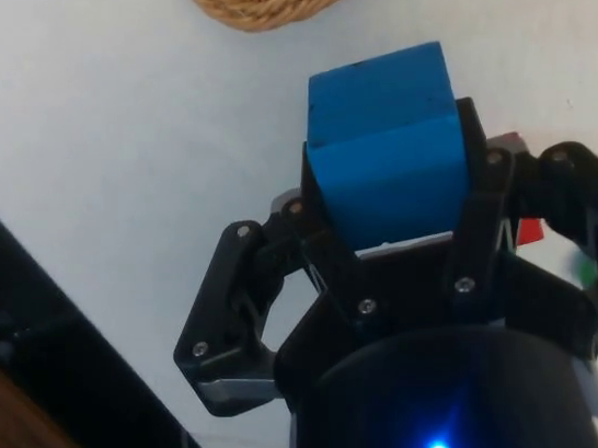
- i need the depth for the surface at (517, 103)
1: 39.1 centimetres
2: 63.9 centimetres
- 1
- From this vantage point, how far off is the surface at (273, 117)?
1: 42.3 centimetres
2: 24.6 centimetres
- 1
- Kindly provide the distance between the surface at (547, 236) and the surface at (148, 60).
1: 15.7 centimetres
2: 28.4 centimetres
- 2
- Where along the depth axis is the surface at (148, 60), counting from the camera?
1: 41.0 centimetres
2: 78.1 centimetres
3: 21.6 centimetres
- 1
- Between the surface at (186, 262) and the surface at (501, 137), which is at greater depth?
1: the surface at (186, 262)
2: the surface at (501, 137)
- 1
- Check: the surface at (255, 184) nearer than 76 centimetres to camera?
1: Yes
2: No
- 1
